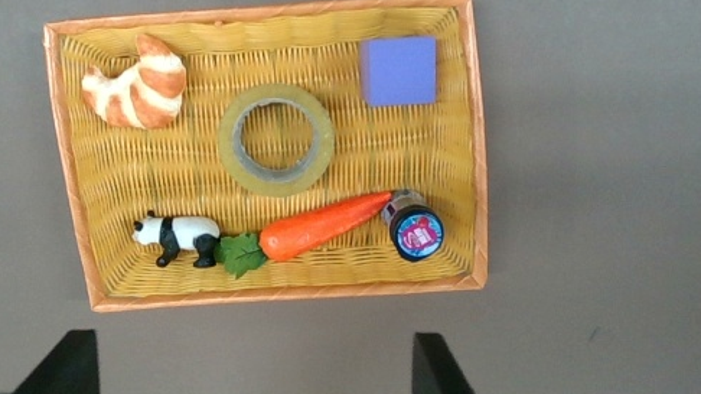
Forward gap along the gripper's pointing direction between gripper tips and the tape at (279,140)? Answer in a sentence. Moving straight along its axis, the tool tip reaches the level of the tape at (279,140) after 42.6 cm.
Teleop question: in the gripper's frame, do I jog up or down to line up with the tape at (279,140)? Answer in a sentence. For pointing at the tape at (279,140), the required vertical shift in the tool frame is up.
